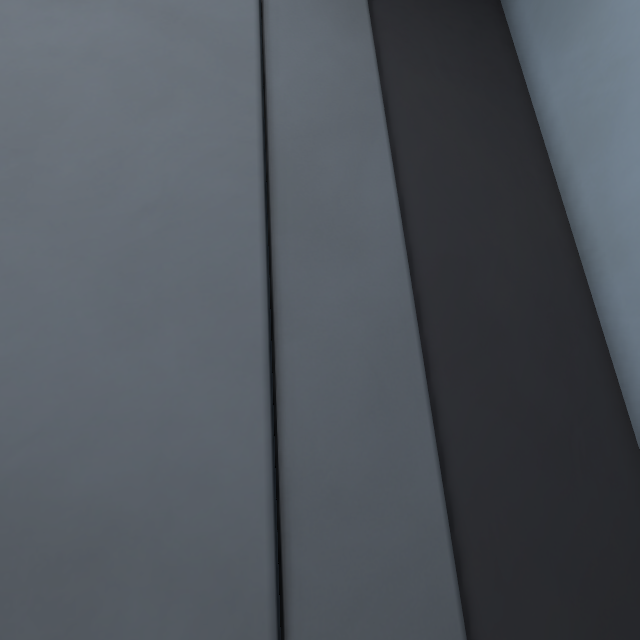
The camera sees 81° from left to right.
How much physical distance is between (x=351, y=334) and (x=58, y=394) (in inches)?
13.70

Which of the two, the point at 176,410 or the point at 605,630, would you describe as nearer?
the point at 176,410

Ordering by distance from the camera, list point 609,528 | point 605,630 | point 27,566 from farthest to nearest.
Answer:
point 609,528, point 605,630, point 27,566

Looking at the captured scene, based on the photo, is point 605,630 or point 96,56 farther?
point 96,56

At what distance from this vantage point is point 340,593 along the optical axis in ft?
1.309

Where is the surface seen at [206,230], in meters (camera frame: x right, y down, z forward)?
(-0.149, -0.118, 0.489)

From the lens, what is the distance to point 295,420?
446mm

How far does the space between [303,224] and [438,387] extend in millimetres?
310

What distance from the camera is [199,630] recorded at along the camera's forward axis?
0.358 metres

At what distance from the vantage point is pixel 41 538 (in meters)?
0.372

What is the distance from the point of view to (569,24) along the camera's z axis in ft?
2.342

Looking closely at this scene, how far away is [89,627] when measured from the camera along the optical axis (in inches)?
13.90

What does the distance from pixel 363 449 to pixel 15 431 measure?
0.385 meters

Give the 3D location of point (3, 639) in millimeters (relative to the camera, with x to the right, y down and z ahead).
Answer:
(-294, 297, 346)

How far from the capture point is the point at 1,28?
1.869 feet

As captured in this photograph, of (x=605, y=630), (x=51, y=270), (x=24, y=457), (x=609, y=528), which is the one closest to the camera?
(x=24, y=457)

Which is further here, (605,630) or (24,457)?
(605,630)

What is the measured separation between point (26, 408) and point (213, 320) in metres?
0.220

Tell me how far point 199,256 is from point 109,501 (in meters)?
0.292

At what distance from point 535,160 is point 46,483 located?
0.941 metres

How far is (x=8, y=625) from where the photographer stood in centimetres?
34.9

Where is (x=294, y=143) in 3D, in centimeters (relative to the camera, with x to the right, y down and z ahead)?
(-3.9, -27.2, 57.3)

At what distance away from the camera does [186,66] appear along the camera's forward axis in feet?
1.878
